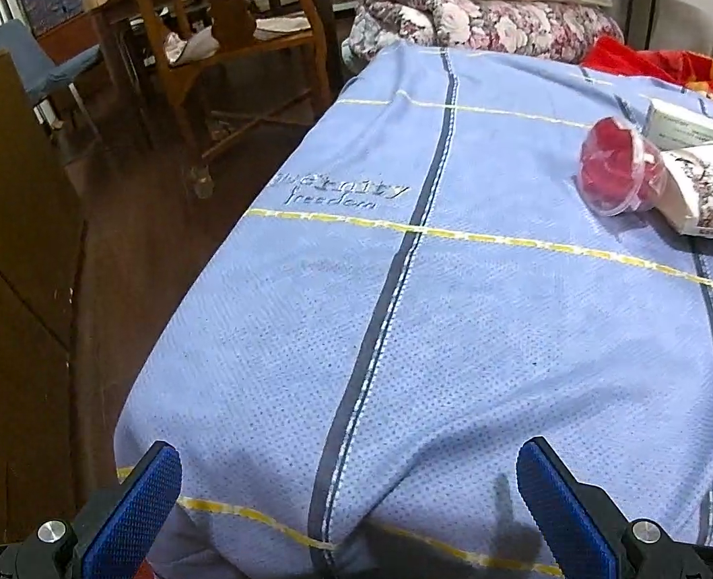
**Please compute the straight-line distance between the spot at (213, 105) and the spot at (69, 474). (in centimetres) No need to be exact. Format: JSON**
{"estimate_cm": 171}

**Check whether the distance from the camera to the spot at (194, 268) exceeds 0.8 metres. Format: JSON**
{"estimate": true}

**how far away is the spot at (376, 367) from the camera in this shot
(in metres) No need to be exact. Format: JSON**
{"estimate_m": 0.15}

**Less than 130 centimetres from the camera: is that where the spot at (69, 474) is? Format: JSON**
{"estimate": true}

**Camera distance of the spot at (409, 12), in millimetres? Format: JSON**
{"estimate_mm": 837}

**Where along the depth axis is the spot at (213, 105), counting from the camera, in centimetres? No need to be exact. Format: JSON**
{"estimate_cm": 175}

